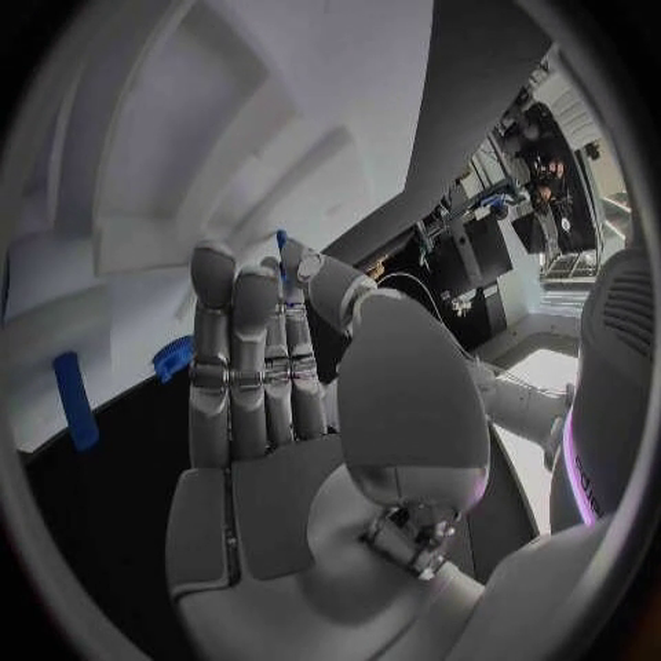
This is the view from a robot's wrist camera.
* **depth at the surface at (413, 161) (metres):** 0.151
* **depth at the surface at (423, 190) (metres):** 0.259
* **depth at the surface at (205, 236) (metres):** 0.084
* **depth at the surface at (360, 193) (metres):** 0.153
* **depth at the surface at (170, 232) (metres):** 0.062
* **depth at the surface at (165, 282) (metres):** 0.089
